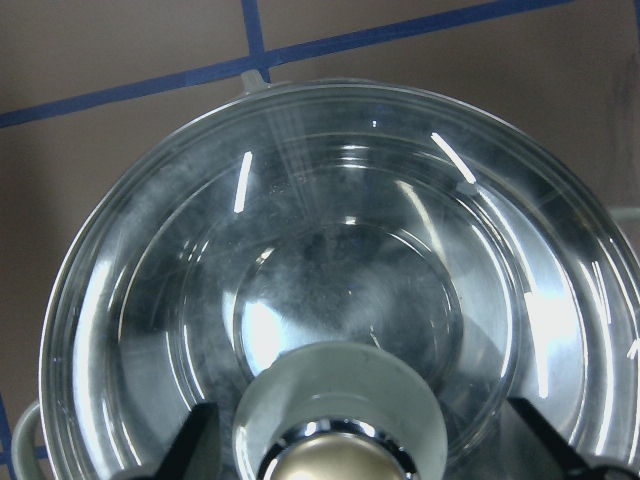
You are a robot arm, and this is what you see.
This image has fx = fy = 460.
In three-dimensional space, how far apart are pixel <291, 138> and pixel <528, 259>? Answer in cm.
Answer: Roughly 11.9 cm.
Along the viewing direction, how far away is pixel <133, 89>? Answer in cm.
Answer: 30.9 cm or so.
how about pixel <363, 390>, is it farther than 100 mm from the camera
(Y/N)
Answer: Y
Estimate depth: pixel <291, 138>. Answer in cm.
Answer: 19.7 cm.
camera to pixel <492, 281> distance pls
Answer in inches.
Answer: Approximately 9.6 in.
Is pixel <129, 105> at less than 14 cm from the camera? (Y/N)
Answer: N
